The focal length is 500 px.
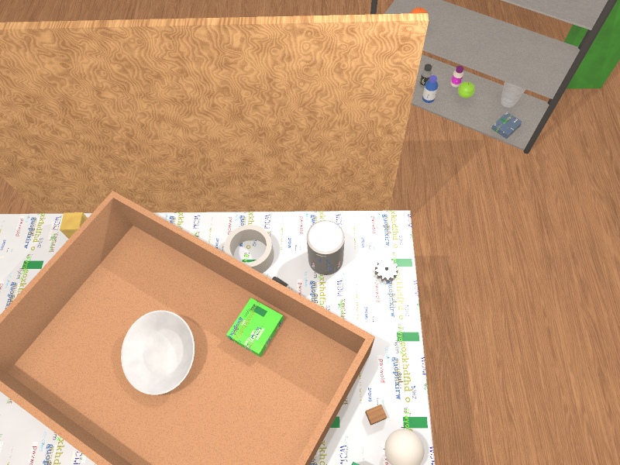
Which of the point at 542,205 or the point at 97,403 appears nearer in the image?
the point at 97,403

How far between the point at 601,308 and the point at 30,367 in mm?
1682

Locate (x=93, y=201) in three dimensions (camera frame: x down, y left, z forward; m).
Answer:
(-0.097, 0.667, 1.546)

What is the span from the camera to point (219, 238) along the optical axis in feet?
3.61

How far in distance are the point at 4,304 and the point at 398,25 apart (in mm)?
977

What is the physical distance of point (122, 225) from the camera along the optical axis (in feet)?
3.56

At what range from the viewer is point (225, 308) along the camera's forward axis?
102.2cm

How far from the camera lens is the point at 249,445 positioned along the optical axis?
899 mm

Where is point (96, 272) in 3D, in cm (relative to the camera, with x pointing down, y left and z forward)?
(8.5, 45.4, 106.8)

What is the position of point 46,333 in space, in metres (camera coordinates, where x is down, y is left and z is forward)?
(0.203, 0.528, 1.008)

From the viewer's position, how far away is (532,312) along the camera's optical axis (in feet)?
5.55

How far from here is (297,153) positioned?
1.32 metres

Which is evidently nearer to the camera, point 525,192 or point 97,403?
point 97,403

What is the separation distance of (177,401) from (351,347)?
342 mm

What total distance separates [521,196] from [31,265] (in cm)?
163.9

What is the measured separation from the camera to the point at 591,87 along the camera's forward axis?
213.7cm

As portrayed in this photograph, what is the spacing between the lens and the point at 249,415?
3.026 ft

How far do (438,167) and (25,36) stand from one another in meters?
1.46

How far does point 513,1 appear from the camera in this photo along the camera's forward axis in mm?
1548

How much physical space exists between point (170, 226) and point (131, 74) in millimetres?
361

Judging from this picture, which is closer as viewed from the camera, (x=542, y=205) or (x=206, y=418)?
(x=206, y=418)
